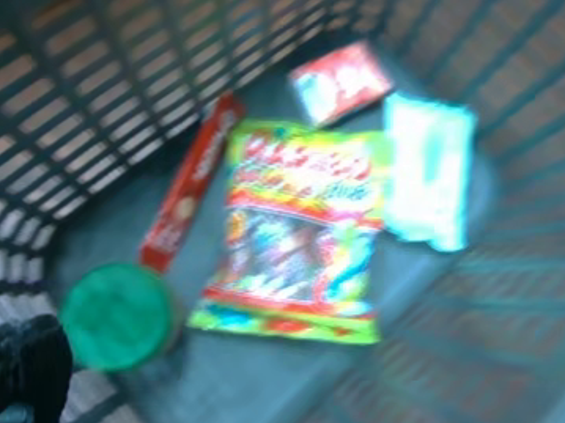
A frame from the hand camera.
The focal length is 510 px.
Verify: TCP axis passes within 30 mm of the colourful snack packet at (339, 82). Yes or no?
no
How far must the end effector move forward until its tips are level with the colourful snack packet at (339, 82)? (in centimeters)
35.5
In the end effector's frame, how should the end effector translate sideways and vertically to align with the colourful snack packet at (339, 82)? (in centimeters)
right by 0.3 and down by 6.1
